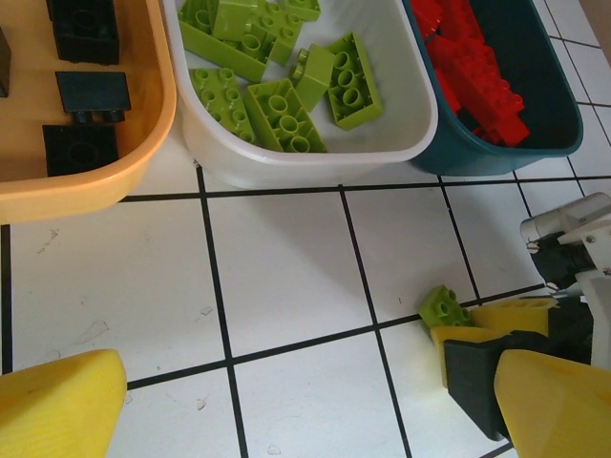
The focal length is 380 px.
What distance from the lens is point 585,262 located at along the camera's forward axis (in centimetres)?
15.5

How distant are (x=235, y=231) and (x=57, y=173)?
97 mm

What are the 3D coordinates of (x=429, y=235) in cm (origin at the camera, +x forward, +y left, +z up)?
(29.6, -9.8, -0.3)

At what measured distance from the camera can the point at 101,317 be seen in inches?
7.52

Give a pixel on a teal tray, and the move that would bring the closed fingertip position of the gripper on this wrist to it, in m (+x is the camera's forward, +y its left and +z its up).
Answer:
(496,157), offset (0.175, -0.137, 0.087)

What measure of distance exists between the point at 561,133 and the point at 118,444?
1.266 feet

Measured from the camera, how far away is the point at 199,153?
217 mm

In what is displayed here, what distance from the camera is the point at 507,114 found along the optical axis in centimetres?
30.0

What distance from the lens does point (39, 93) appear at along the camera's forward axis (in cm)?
20.8

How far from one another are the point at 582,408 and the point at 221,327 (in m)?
0.18

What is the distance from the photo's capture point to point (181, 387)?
0.20 meters

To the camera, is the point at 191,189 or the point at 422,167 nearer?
the point at 191,189

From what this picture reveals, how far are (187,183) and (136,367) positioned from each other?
0.11 meters

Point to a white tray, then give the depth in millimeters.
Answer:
[315,162], 194 millimeters

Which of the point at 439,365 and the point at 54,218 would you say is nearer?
the point at 54,218

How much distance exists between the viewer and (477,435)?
25.6cm

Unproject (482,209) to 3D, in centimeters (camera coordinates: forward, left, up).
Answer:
(33.0, -15.7, 1.9)

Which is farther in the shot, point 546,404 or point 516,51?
point 516,51

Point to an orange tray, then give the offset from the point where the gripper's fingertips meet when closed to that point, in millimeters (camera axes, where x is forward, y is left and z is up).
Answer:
(163,106), offset (74, 64, 90)

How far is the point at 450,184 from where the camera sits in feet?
1.06
